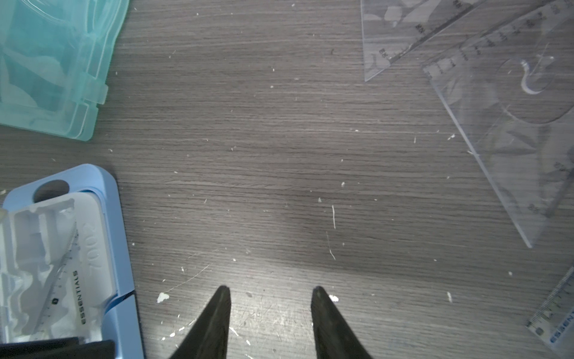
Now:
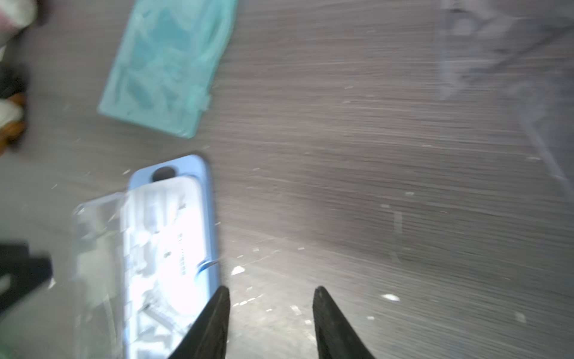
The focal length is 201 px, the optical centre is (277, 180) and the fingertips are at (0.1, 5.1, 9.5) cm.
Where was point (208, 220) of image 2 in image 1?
[114, 244]
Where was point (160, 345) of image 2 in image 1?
out of view
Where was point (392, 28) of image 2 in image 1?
[314, 2]
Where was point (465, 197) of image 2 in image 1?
[394, 181]
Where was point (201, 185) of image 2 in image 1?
[101, 201]
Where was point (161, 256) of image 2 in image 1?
[48, 303]
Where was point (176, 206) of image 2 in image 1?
[70, 230]
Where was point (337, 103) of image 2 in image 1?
[262, 89]
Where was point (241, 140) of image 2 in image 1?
[153, 139]
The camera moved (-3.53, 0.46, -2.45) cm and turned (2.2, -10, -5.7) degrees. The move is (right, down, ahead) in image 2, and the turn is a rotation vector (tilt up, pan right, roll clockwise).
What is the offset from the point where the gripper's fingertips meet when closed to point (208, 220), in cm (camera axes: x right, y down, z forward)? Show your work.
Match in image 1: (114, 244)
Lens distortion: small
Without the rotation = (114, 244) rotated by (-2.2, 10, 5.7) degrees = (159, 231)
Parallax in x = 159 − 208 = -49 px
Pixels from centre = 159 − 277 = -118 px
Depth = (focal length × move right − pixels from centre × move ahead) / parallax = (201 × (-3.53) − (-118) × (-2.45)) / (-49) = (-709.53 − 289.1) / (-49) = -998.63 / (-49) = 20.4 cm
Right of the camera ≈ -6.9 cm
Down from the camera ≈ 3.7 cm
From the fingertips = (right, down, depth) − fingertips = (-6.9, 3.7, 20.4) − (0.1, 5.1, 9.5) = (-7.0, -1.4, 10.9) cm
Between the fingers? no
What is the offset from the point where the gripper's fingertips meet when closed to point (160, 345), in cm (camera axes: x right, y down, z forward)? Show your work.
Match in image 1: out of view, so can't triangulate
Depth by eye ≈ 19.8 cm
Right of the camera ≈ -11.5 cm
Down from the camera ≈ 15.1 cm
From the fingertips = (right, down, depth) − fingertips = (-11.5, 15.1, 19.8) − (0.1, 5.1, 9.5) = (-11.6, 10.0, 10.3) cm
Between the fingers? no
